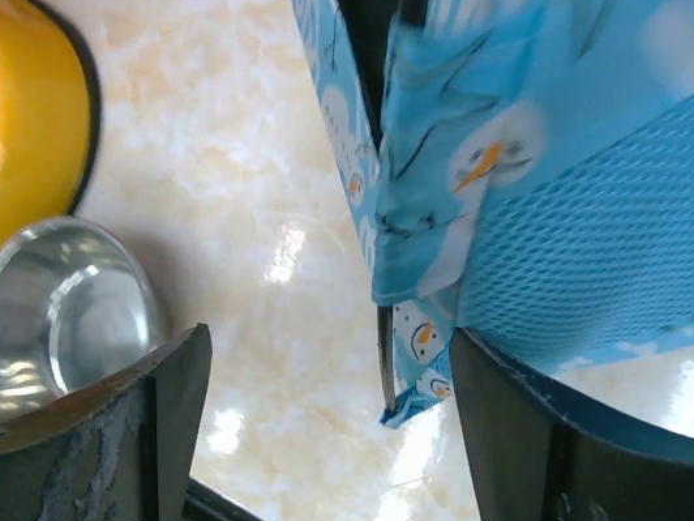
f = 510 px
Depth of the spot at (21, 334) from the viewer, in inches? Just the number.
12
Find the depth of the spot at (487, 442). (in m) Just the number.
0.11
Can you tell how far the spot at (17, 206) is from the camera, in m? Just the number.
0.32
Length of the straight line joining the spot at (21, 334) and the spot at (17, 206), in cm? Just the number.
8
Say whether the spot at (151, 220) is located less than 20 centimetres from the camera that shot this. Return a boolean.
false
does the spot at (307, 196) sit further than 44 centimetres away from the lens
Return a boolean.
false
